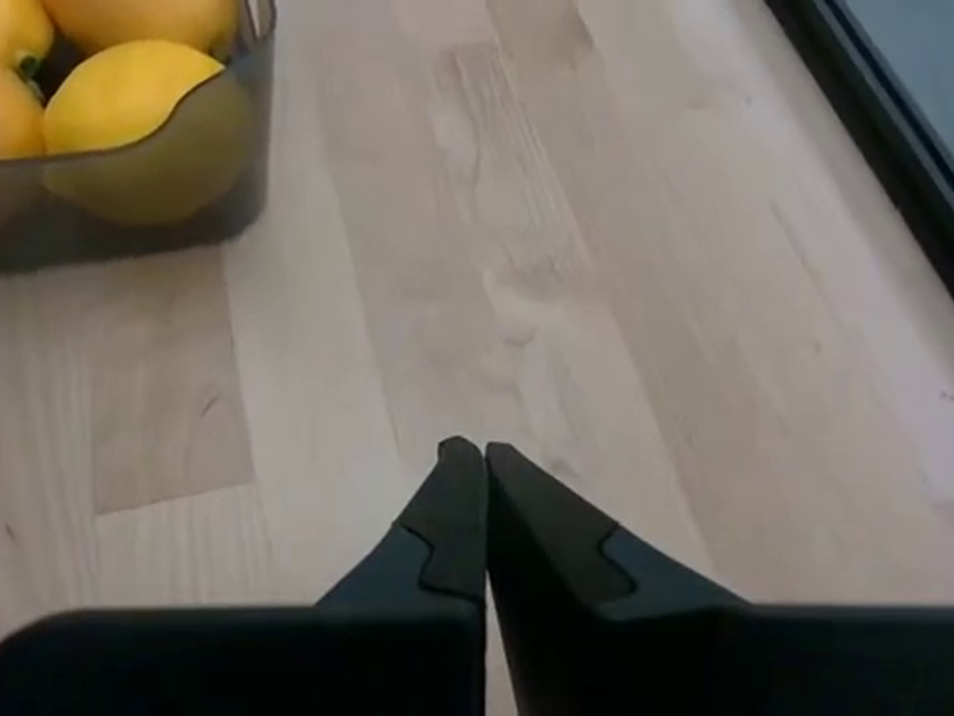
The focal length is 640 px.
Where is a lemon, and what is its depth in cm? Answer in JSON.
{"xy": [144, 185], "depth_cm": 19.3}
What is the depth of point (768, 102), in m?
0.312
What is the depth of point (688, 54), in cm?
31.9
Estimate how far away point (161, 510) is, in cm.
19.4
